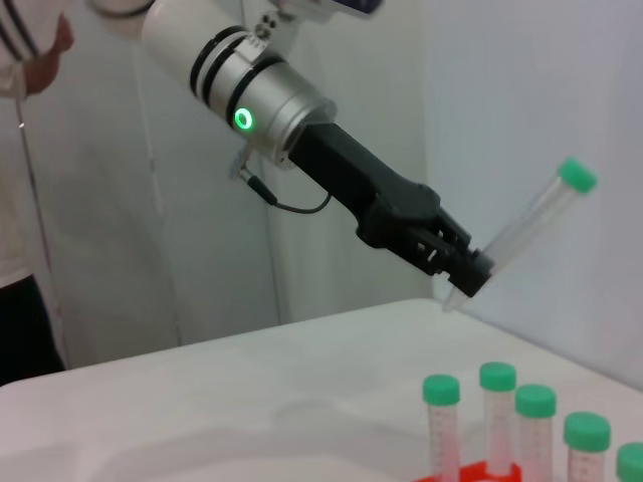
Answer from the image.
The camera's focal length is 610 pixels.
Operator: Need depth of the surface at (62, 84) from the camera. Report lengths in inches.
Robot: Approximately 64.3in.
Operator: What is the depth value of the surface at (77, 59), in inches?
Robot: Approximately 64.1in.
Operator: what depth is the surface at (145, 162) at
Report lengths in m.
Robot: Approximately 1.742m.
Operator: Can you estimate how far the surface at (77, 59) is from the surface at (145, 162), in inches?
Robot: Approximately 12.4in.
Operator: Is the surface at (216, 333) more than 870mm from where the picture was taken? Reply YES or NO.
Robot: YES.
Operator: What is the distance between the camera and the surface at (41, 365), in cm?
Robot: Approximately 106.0cm.
